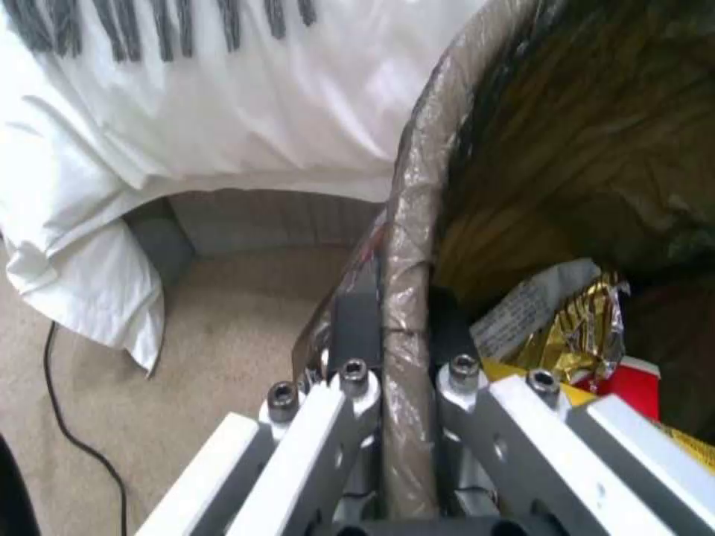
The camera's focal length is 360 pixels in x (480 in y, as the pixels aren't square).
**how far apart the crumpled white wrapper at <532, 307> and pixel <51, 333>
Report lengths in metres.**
0.910 metres.

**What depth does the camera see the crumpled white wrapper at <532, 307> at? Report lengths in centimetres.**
24.4 centimetres.

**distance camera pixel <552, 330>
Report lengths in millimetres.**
239 millimetres.

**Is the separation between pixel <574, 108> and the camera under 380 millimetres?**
Yes.

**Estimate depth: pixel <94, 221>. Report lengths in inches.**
21.7 inches.

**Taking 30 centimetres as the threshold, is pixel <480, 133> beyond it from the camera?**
No.

